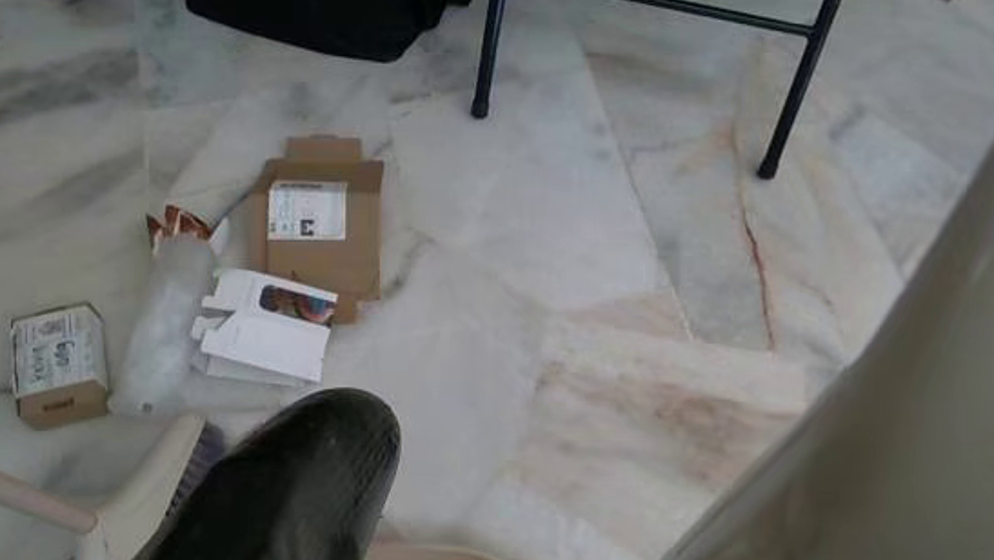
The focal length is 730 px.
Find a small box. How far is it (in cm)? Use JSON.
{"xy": [59, 362], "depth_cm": 77.5}
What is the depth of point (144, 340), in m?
0.774
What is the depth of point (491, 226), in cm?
90.6
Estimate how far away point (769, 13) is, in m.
1.073
